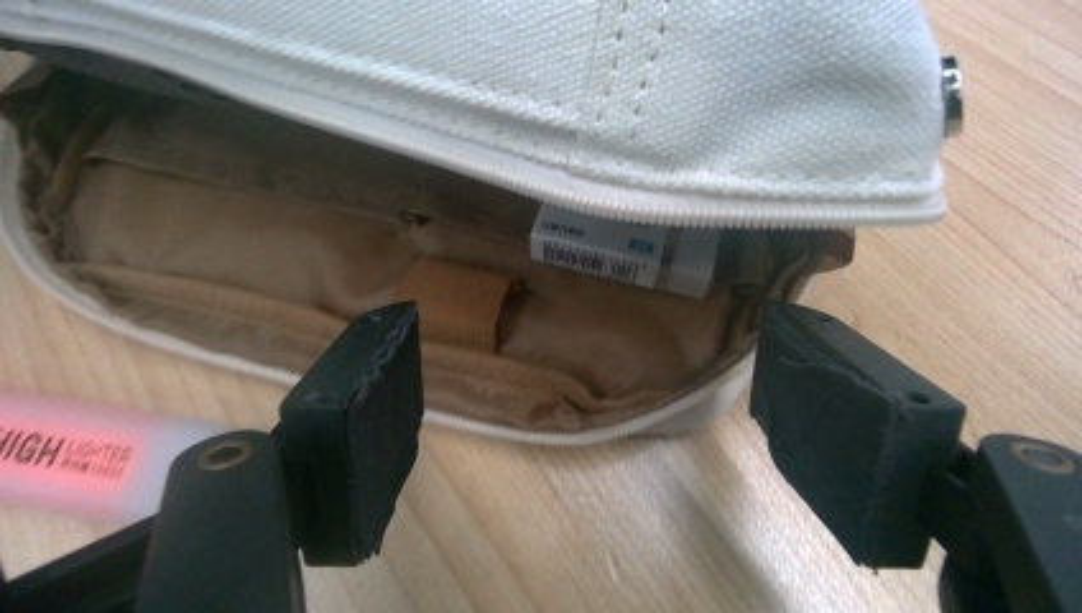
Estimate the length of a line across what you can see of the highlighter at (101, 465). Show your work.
True size ≈ 2.5 cm
Edge pixels: (94, 517), (111, 406)
Size in the image = √((111 - 94)² + (517 - 406)²) = 112 px
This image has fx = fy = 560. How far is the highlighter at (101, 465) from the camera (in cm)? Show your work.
Distance = focal length × true size / size in the image = 560 × 2.5 / 112 = 12.5 cm
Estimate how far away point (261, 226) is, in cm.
15.5
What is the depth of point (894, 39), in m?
0.067
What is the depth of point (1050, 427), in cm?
12.6
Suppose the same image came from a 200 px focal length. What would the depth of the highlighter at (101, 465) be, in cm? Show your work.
Distance = focal length × true size / size in the image = 200 × 2.5 / 112 = 4.5 cm
